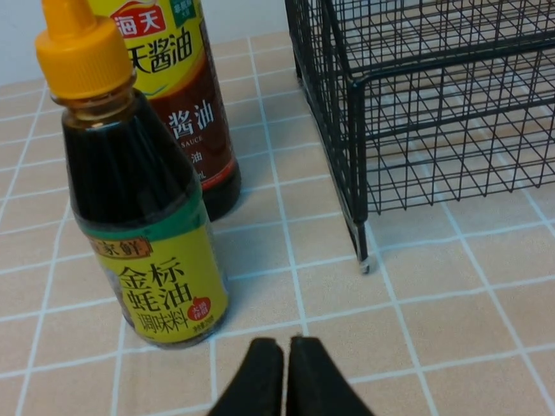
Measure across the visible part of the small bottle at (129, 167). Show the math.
Actual size: about 4.8 cm
Edge pixels: (69, 182), (185, 154)
Apparent size = sqrt((185 - 69)^2 + (182 - 154)^2) = 119 px
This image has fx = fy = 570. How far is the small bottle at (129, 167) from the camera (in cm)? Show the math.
Depth = focal length * actual size / apparent size = 570 * 4.8 / 119 = 23.0 cm
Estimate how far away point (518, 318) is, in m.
0.285
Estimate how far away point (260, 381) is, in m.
0.094
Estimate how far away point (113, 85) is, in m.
0.209
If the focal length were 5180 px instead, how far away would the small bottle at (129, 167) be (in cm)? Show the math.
Depth = focal length * actual size / apparent size = 5180 * 4.8 / 119 = 208.9 cm
